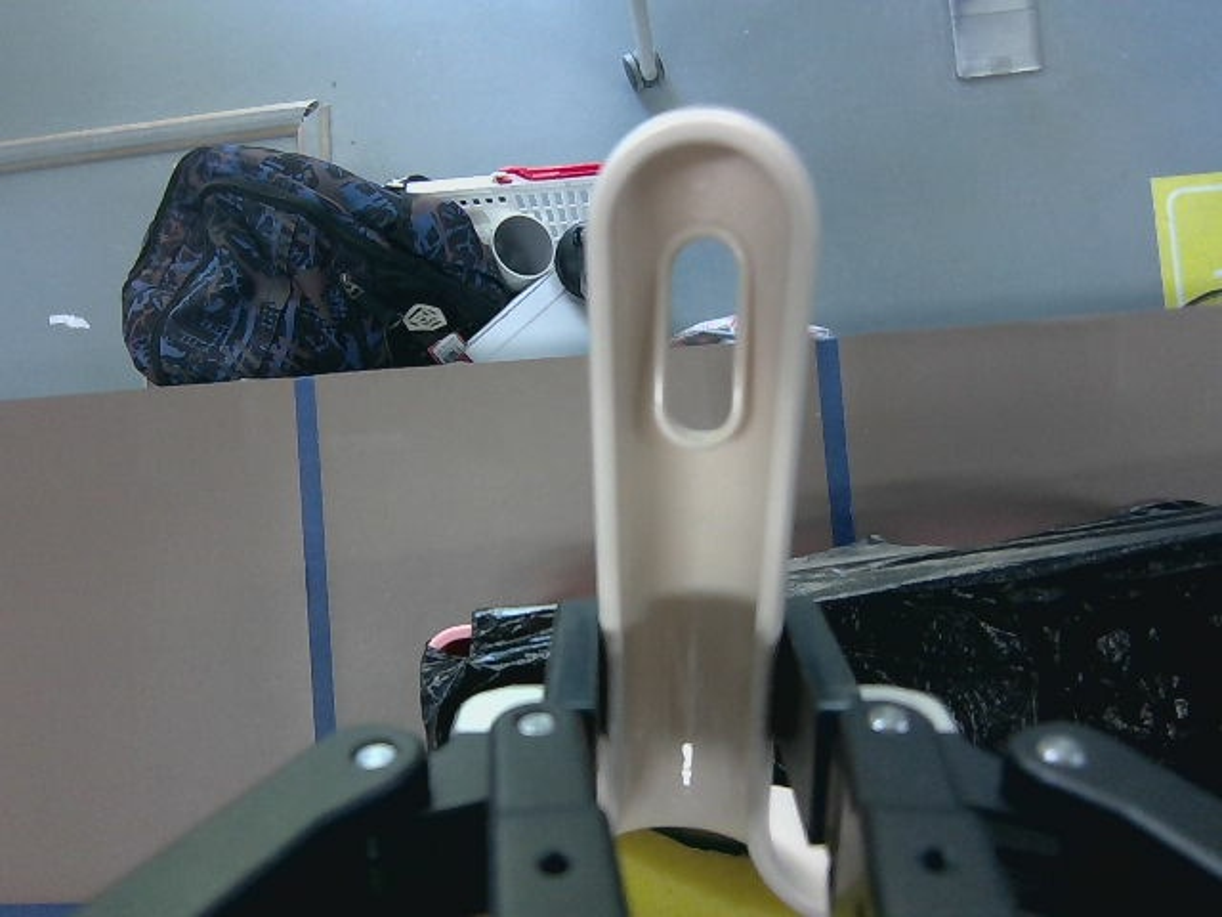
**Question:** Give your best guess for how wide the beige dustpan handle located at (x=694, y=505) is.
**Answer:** From the image, the width of the beige dustpan handle located at (x=694, y=505) is estimated at 3.1 centimetres.

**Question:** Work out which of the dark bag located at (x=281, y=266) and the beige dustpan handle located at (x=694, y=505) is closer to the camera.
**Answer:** From the camera's viewpoint, the closer of the dark bag located at (x=281, y=266) and the beige dustpan handle located at (x=694, y=505) is the beige dustpan handle.

